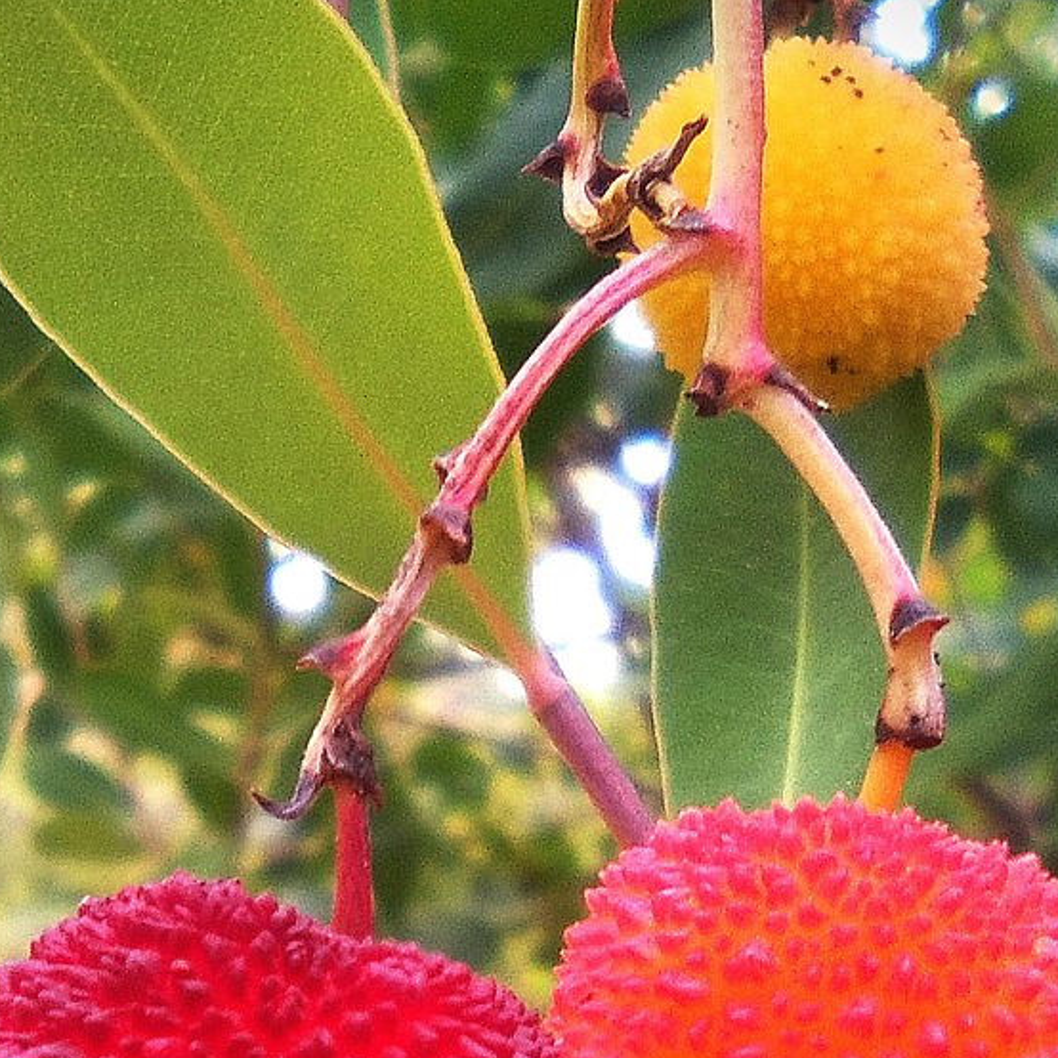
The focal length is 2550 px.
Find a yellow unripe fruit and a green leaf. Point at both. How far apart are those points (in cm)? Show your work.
Yellow unripe fruit: pixel (833, 216), depth ≈ 10.7 cm
Green leaf: pixel (184, 170), depth ≈ 9.9 cm
Offset in the image plane ≈ 2.6 cm
Depth offset = 10.7 - 9.9 = 0.8 cm
Total distance = sqrt(offset in the image plane^2 + depth offset^2) = sqrt(2.6^2 + 0.8^2) = 2.7 cm
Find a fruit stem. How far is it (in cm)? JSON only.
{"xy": [455, 549], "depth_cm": 8.5}
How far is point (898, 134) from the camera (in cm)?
10.9
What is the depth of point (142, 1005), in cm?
8.8
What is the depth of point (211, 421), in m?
0.103
